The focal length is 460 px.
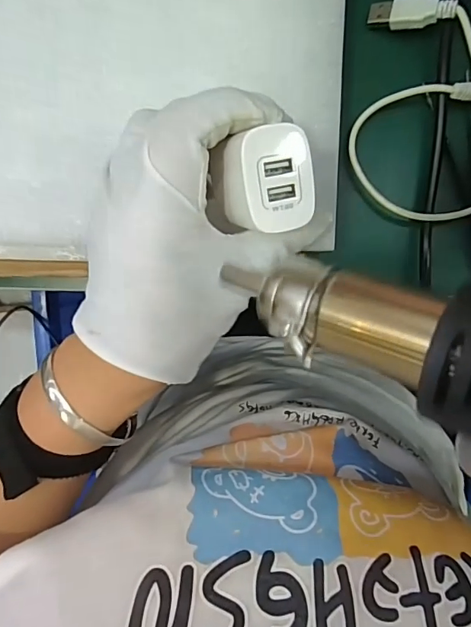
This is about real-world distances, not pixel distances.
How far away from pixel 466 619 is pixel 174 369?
15.6cm

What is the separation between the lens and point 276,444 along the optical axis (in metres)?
0.269

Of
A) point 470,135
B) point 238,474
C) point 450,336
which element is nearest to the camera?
point 450,336

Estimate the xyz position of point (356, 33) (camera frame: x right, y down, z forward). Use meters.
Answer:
(0.070, -0.158, 0.264)

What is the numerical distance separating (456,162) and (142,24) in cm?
18.9

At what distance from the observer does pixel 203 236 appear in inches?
7.55

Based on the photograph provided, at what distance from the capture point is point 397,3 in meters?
0.248

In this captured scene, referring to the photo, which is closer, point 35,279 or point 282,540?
point 282,540

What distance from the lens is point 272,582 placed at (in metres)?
0.181

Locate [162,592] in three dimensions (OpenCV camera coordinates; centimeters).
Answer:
(-2.7, 10.8, 17.4)

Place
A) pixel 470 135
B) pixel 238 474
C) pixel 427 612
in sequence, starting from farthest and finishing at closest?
pixel 470 135
pixel 238 474
pixel 427 612

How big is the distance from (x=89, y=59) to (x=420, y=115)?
0.186 metres

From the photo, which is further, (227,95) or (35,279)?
(35,279)

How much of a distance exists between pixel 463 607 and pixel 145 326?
0.562 feet

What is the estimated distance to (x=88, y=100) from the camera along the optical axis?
0.261 m

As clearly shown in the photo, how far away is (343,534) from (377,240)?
164 millimetres

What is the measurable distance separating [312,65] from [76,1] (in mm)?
129

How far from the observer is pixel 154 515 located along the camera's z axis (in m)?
0.198

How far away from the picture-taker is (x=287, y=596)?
17.8cm

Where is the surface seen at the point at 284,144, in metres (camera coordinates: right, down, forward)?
(0.019, -0.064, 0.177)

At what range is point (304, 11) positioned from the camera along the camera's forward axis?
0.241 m

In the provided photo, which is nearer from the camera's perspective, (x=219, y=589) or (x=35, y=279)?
(x=219, y=589)

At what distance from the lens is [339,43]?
0.238m
